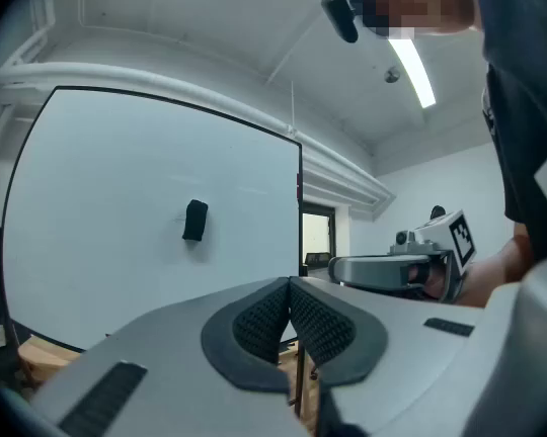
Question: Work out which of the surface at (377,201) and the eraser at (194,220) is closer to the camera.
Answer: The eraser at (194,220)

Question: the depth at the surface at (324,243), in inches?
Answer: 93.5 inches

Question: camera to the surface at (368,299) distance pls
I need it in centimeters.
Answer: 6.4 centimeters

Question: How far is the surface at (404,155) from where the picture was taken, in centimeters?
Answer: 235.6 centimeters

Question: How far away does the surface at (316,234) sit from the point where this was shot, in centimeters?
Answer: 228.5 centimeters

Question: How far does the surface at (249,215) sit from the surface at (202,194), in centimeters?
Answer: 17.9 centimeters

